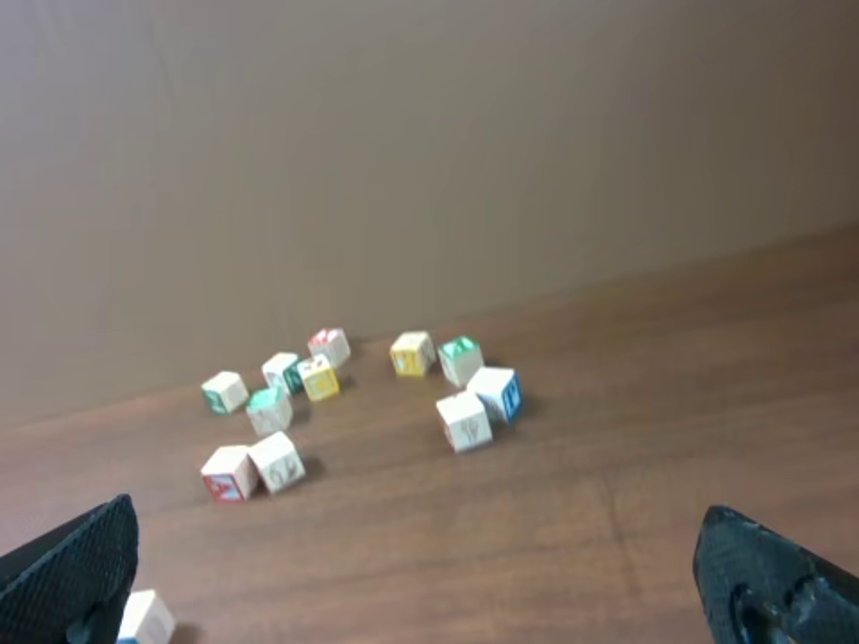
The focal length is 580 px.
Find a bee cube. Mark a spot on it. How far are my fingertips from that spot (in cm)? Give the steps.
Where the fingertips would meet: pixel (415, 533), depth ≈ 9.5 cm
Bee cube: pixel (460, 408), depth ≈ 43.2 cm
Forward = object depth - fingertip depth = 43.2 - 9.5 = 33.7 cm
Right of the fingertips ≈ 3.3 cm
Down from the fingertips ≈ 3.1 cm
Straight-line distance = √(forward² + right² + down²) = √(33.7² + 3.3² + 3.1²) = 34.0 cm
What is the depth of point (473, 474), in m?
0.405
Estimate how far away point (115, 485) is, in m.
0.518
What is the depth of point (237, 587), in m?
0.368
